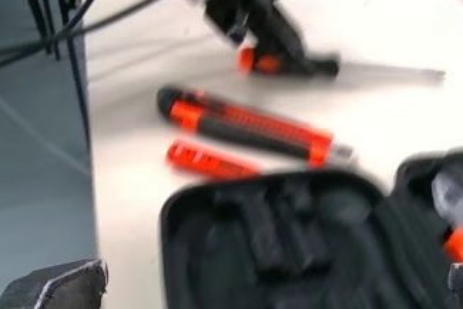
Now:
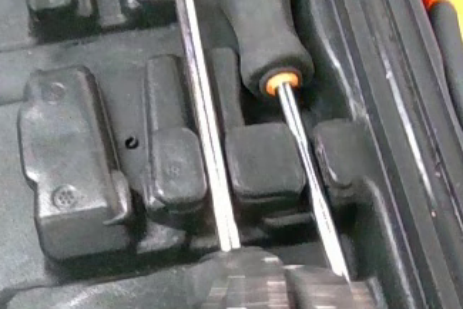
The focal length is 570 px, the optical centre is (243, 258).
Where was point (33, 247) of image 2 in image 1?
out of view
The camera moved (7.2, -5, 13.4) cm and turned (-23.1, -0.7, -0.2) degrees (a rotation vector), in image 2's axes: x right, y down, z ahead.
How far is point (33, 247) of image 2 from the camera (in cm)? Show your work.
In image 1: out of view, so can't triangulate
Estimated depth ≈ 14.4 cm
